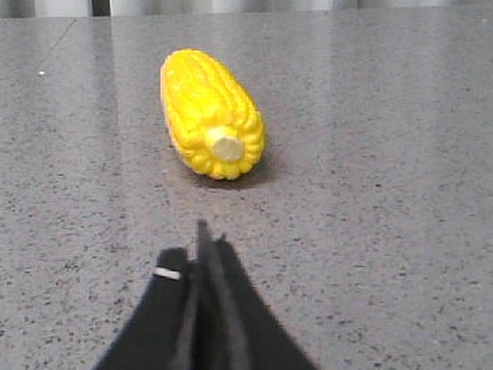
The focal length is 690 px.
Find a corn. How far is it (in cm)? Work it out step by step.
Position in the image: (211, 110)
Endpoints: (171, 138), (244, 90)
Apparent span = √((244 - 171)² + (138 - 90)²) = 87 px
Real span ≈ 5.0 cm
Depth = focal length × real span / apparent span = 690 × 5.0 / 87 = 39.7 cm
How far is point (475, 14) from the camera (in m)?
0.709
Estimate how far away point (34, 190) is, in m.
0.378
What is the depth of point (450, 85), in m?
0.511
